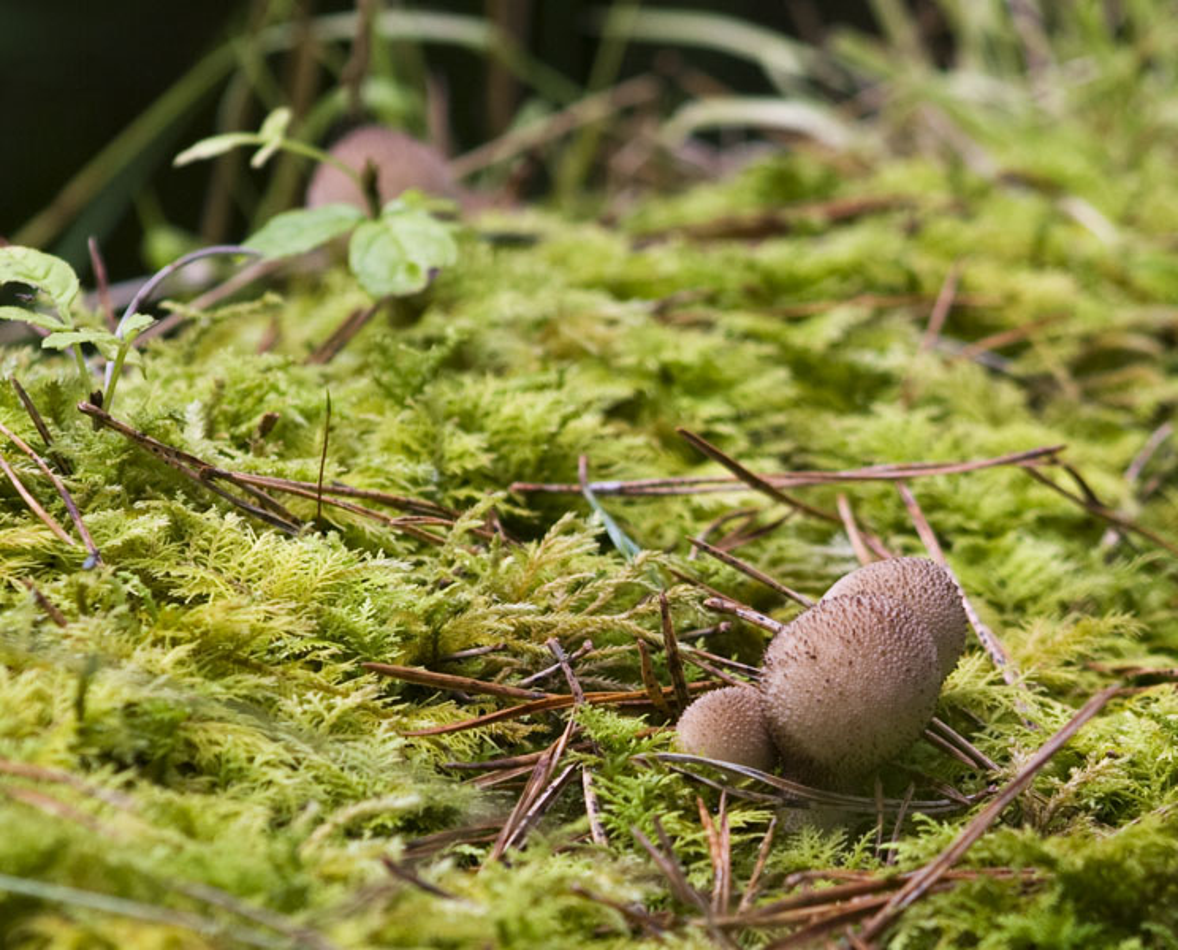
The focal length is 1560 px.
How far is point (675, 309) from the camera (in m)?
0.26
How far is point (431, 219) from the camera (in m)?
0.22
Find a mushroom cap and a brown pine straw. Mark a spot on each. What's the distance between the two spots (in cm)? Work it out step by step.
Mushroom cap: at (849, 686), depth ≈ 16.4 cm
Brown pine straw: at (795, 478), depth ≈ 21.2 cm
Offset across the image ≈ 2.2 cm
Depth offset = 21.2 - 16.4 = 4.8 cm
Straight-line distance = √(offset across the image² + depth offset²) = √(2.2² + 4.8²) = 5.3 cm
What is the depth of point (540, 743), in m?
0.17
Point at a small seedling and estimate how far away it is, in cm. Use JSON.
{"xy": [371, 236], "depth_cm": 21.9}
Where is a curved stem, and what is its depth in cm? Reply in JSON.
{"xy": [148, 292], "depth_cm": 19.4}
